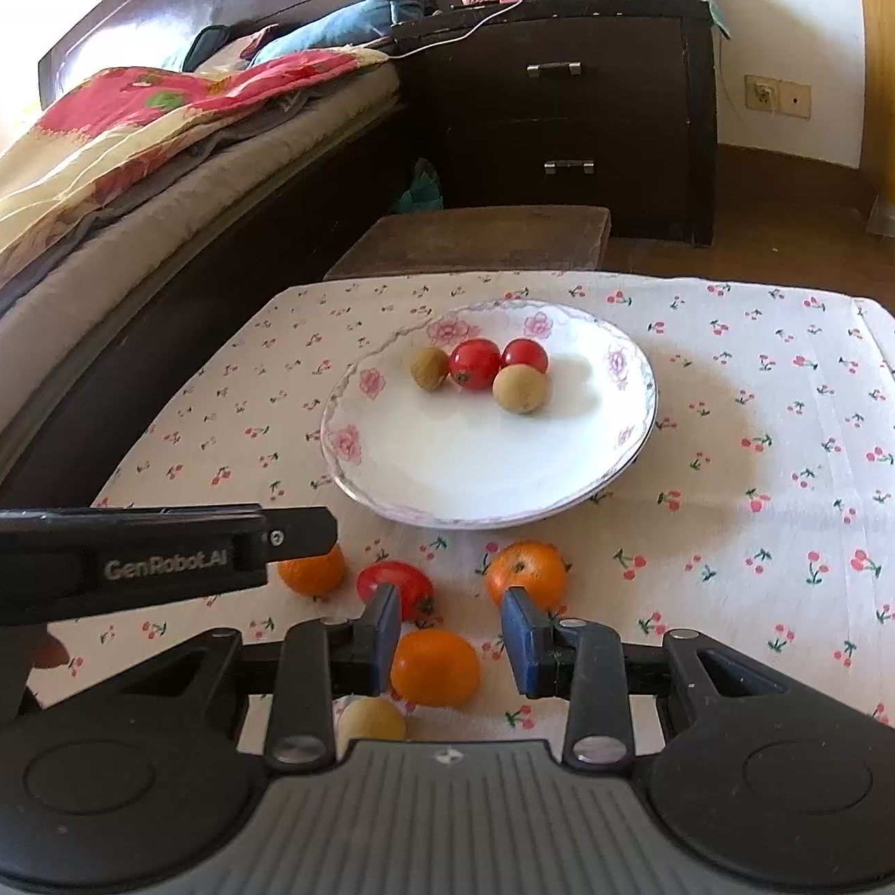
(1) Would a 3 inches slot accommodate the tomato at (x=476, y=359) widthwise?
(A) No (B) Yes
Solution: B
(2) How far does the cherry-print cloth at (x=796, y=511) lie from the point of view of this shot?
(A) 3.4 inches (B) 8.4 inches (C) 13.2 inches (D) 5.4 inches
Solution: B
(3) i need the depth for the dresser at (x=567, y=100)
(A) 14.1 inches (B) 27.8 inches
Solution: B
